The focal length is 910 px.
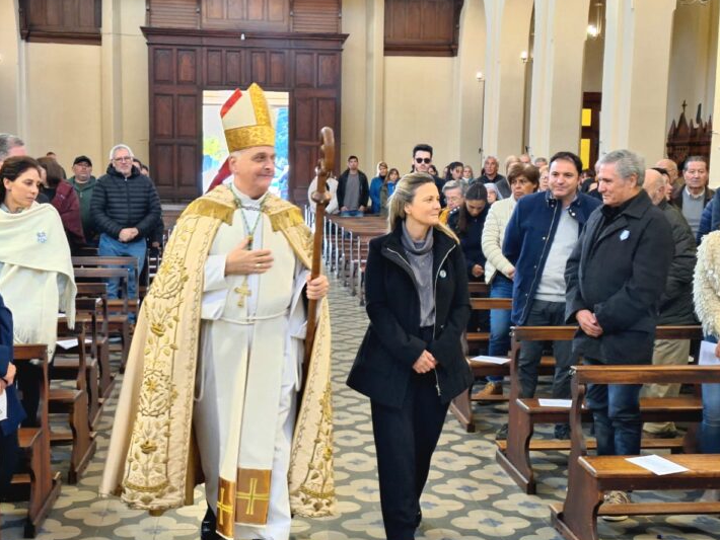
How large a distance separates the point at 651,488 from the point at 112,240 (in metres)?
5.87

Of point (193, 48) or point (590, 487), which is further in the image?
point (193, 48)

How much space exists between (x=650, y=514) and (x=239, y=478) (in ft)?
6.19

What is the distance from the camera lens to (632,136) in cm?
1087

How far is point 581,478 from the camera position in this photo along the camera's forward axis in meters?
3.97

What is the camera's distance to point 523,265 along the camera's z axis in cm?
546

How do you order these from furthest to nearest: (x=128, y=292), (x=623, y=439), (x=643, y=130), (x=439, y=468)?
(x=643, y=130)
(x=128, y=292)
(x=439, y=468)
(x=623, y=439)

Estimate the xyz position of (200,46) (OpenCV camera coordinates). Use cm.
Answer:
(-337, -472, 1909)

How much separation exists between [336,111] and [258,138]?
16.6 metres

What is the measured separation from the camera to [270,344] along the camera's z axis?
140 inches

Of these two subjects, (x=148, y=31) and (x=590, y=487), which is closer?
(x=590, y=487)

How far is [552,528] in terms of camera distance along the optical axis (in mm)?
4252

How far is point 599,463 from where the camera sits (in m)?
3.90

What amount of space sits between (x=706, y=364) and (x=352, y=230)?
746cm

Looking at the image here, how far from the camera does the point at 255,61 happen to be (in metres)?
19.4

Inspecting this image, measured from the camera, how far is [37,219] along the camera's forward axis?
15.8 ft

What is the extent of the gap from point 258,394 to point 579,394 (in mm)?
1424

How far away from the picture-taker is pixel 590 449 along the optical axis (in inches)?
206

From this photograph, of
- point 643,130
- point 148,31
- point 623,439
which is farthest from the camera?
point 148,31

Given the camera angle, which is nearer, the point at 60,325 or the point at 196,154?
the point at 60,325

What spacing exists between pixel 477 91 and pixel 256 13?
16.5 ft

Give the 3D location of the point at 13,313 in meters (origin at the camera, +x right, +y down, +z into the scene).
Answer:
(-1.80, 0.23, 4.70)

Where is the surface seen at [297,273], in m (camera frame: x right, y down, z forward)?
(-0.25, 0.01, 3.68)
